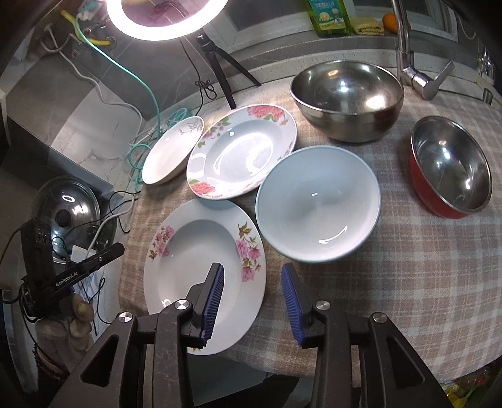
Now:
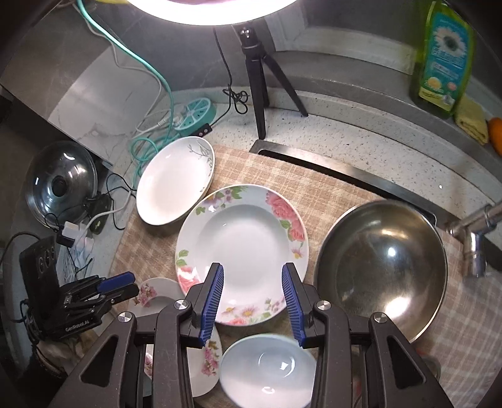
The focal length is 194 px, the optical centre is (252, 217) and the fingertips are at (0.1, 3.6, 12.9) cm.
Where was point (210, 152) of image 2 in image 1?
[198, 121]
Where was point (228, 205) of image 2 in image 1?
[222, 132]
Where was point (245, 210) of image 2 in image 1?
[237, 129]
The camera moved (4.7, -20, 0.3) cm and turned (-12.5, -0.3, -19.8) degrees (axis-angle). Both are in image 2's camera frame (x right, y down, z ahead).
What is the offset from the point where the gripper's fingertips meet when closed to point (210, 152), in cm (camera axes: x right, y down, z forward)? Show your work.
In image 1: (198, 121)
Lens distortion: too large to triangulate
Depth by eye ≈ 31.7 cm
Right of the camera ≈ -7.2 cm
Down from the camera ≈ -11.3 cm
From the fingertips = (right, down, depth) - fingertips = (-7.2, -11.3, 31.7) - (0.1, 3.6, 12.9) = (-7.3, -14.9, 18.8) cm
Between the fingers? no
